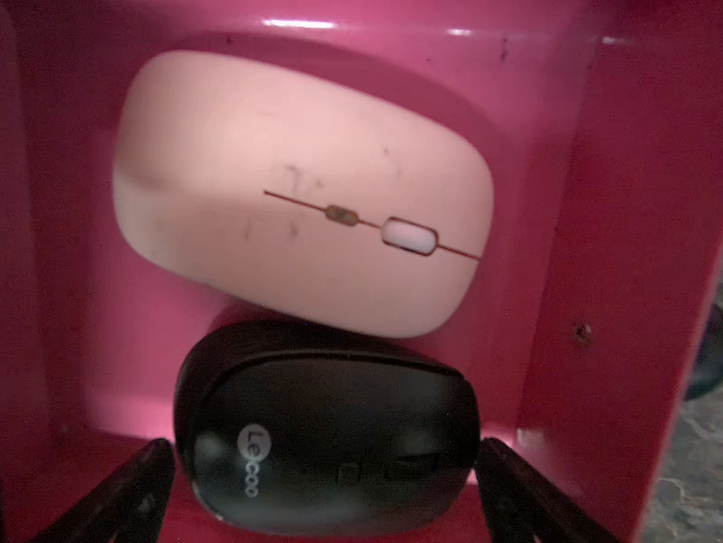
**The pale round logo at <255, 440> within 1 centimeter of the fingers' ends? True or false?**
false

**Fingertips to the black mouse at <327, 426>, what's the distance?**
The gap from the gripper tips to the black mouse at <327, 426> is around 17 millimeters.

